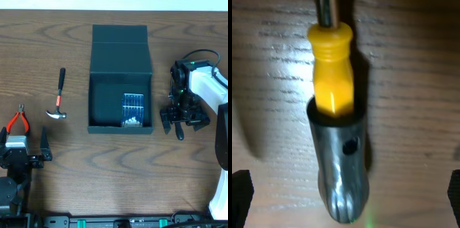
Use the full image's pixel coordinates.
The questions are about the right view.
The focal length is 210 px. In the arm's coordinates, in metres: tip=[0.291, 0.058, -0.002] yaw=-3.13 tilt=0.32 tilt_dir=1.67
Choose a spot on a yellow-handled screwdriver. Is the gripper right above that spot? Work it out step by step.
Yellow-handled screwdriver: at (334, 124)
Going straight down, the gripper lands at: (348, 187)
Error right in the image ≈ -0.003 m
Error up in the image ≈ 0.046 m
Image right, in the arm's axes = (cos(yaw), sin(yaw)) = (cos(-3.13), sin(-3.13)) = (-1.000, -0.012)
Image up, in the arm's axes = (-sin(yaw), cos(yaw)) = (0.012, -1.000)
Move = error right × image right + error up × image up = -0.003 × (-1.000, -0.012) + 0.046 × (0.012, -1.000) = (0.004, -0.046) m
Goal = tip + move = (0.291, 0.058) + (0.004, -0.046) = (0.295, 0.012) m
Distance to move = √(0.004² + (-0.046)²) = 0.046 m
Lined up (within 0.02 m)? 0.046 ≥ 0.02, so no
